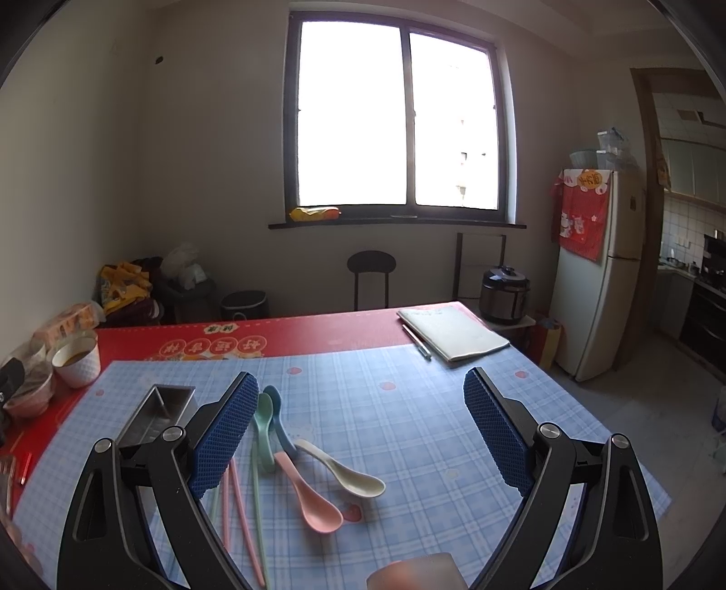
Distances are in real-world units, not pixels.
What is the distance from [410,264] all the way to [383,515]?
1373mm

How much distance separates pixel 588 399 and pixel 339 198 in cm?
193.5

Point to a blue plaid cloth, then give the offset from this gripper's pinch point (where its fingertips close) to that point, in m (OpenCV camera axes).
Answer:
(409,409), offset (0.079, 0.132, 0.284)

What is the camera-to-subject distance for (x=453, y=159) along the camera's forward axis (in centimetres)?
150.2

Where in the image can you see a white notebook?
(454, 334)

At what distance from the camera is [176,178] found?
1.126m

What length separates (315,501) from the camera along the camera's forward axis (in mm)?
251

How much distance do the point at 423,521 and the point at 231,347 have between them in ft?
1.745

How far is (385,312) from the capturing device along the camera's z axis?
767 mm

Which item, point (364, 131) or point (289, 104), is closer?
point (289, 104)

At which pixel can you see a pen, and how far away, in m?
(418, 343), 0.593 m

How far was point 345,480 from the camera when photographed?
28.2cm

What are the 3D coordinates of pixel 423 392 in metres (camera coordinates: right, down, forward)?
(0.110, 0.154, 0.449)

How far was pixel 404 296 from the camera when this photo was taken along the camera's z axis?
157.0 cm

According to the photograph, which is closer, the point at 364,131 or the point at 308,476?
the point at 308,476

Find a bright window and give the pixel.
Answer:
(395, 123)

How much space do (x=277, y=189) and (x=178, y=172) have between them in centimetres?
56.4

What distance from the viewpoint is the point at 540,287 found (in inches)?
67.24

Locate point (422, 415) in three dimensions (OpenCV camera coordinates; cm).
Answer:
(9.8, 17.3, 39.8)

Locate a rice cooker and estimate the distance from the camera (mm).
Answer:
[505,293], 1250 mm

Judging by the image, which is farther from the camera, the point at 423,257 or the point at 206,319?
the point at 423,257

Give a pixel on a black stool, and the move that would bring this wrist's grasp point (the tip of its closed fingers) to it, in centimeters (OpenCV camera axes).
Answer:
(371, 263), offset (6.6, -22.9, 125.5)

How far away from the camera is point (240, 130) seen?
1125mm
